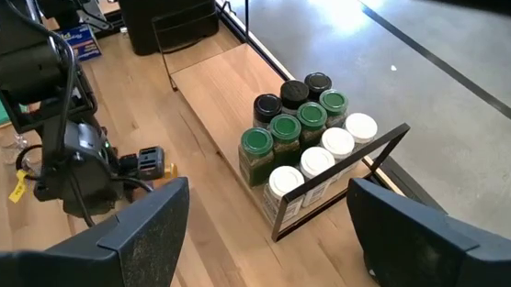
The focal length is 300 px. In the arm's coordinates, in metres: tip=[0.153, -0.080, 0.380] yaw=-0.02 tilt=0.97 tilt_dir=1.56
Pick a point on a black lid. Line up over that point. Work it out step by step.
Black lid: at (294, 88)
Spot straight below the gripper: below the image
Gap right in the image ~ 0.068 m
Gap up in the image ~ 0.280 m
Image right, in the arm's axes = (cos(yaw), sin(yaw)) = (cos(-0.02), sin(-0.02)) = (1.000, -0.020)
Image up, in the arm's axes = (-sin(yaw), cos(yaw)) = (0.020, 1.000)
Move = gap right * image right + gap up * image up = 0.068 * (1.000, -0.020) + 0.280 * (0.020, 1.000) = (0.074, 0.279) m
Target = tip + move = (0.153, -0.080) + (0.074, 0.279) = (0.227, 0.199) m
Distance to move = sqrt(0.074**2 + 0.279**2) = 0.289 m
Lined up before moving (within 0.02 m)? 0.289 >= 0.02, so no
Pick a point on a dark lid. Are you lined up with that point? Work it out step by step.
Dark lid: at (319, 82)
Spot straight below the gripper: below the image
Gap right in the image ~ 0.110 m
Gap up in the image ~ 0.298 m
Image right, in the arm's axes = (cos(yaw), sin(yaw)) = (cos(-0.02), sin(-0.02)) = (1.000, -0.020)
Image up, in the arm's axes = (-sin(yaw), cos(yaw)) = (0.020, 1.000)
Move = gap right * image right + gap up * image up = 0.110 * (1.000, -0.020) + 0.298 * (0.020, 1.000) = (0.116, 0.296) m
Target = tip + move = (0.153, -0.080) + (0.116, 0.296) = (0.269, 0.216) m
Distance to move = sqrt(0.116**2 + 0.296**2) = 0.318 m
Lined up (within 0.02 m)? 0.318 >= 0.02, so no
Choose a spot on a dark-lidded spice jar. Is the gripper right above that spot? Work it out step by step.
Dark-lidded spice jar: at (284, 127)
Spot straight below the gripper: below the image
Gap right in the image ~ 0.048 m
Gap up in the image ~ 0.208 m
Image right, in the arm's axes = (cos(yaw), sin(yaw)) = (cos(-0.02), sin(-0.02)) = (1.000, -0.020)
Image up, in the arm's axes = (-sin(yaw), cos(yaw)) = (0.020, 1.000)
Move = gap right * image right + gap up * image up = 0.048 * (1.000, -0.020) + 0.208 * (0.020, 1.000) = (0.052, 0.207) m
Target = tip + move = (0.153, -0.080) + (0.052, 0.207) = (0.205, 0.127) m
Distance to move = sqrt(0.052**2 + 0.207**2) = 0.213 m
Lined up (within 0.02 m)? 0.213 >= 0.02, so no
